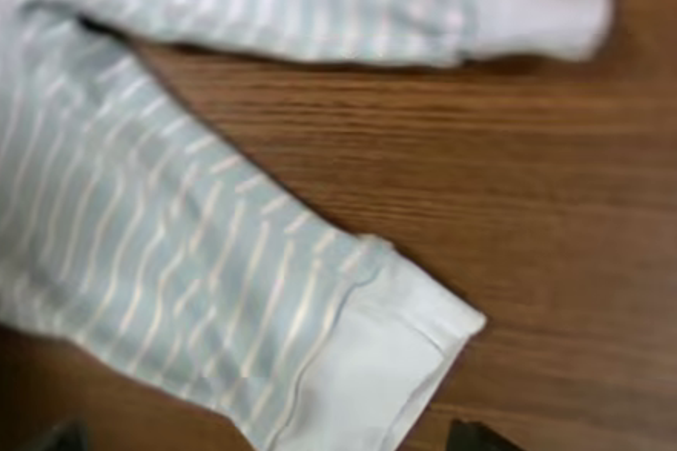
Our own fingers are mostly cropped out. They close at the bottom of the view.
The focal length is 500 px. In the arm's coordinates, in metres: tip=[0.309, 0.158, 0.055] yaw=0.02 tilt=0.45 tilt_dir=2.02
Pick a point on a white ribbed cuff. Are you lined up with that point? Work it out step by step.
White ribbed cuff: at (404, 329)
Spot straight below the gripper: (320, 363)
Offset right in the image ~ 0.026 m
Offset up in the image ~ 0.012 m
Image right, in the arm's axes = (cos(yaw), sin(yaw)) = (cos(0.02), sin(0.02)) = (1.000, 0.020)
Image up, in the arm's axes = (-sin(yaw), cos(yaw)) = (-0.020, 1.000)
Move = offset right * image right + offset up * image up = 0.026 * (1.000, 0.020) + 0.012 * (-0.020, 1.000) = (0.026, 0.013) m
Goal = tip + move = (0.309, 0.158) + (0.026, 0.013) = (0.335, 0.171) m
Length of the move = sqrt(0.026**2 + 0.013**2) = 0.029 m
Lined up (within 0.02 m)? 0.029 >= 0.02, so no
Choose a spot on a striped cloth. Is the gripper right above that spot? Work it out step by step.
Striped cloth: at (9, 171)
Spot straight below the gripper: (320, 363)
Offset right in the image ~ -0.116 m
Offset up in the image ~ 0.064 m
Image right, in the arm's axes = (cos(yaw), sin(yaw)) = (cos(0.02), sin(0.02)) = (1.000, 0.020)
Image up, in the arm's axes = (-sin(yaw), cos(yaw)) = (-0.020, 1.000)
Move = offset right * image right + offset up * image up = -0.116 * (1.000, 0.020) + 0.064 * (-0.020, 1.000) = (-0.117, 0.062) m
Goal = tip + move = (0.309, 0.158) + (-0.117, 0.062) = (0.192, 0.220) m
Length of the move = sqrt((-0.117)**2 + 0.062**2) = 0.132 m
Lined up (within 0.02 m)? 0.132 >= 0.02, so no
